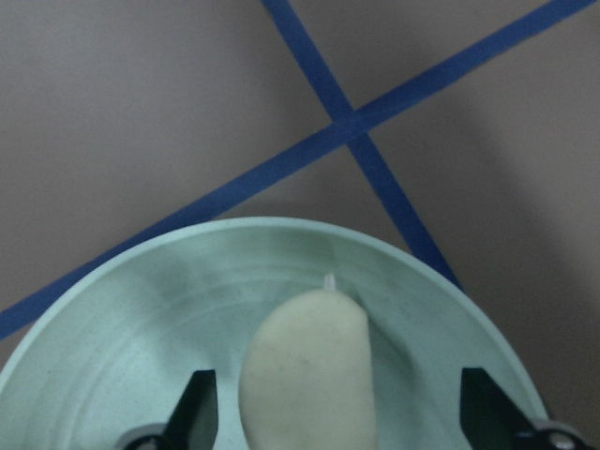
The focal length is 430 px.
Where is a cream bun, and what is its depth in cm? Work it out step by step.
Position in the image: (309, 370)
Endpoints: (240, 375), (371, 367)
Apparent size = sqrt((371 - 240)^2 + (375 - 367)^2) = 131 px
True size ≈ 4.1 cm
Depth = focal length * true size / apparent size = 430 * 4.1 / 131 = 13.5 cm
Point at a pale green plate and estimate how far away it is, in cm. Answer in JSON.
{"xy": [112, 347], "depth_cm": 16.3}
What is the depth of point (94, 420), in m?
0.164
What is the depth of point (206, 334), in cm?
16.8
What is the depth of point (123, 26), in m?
0.181
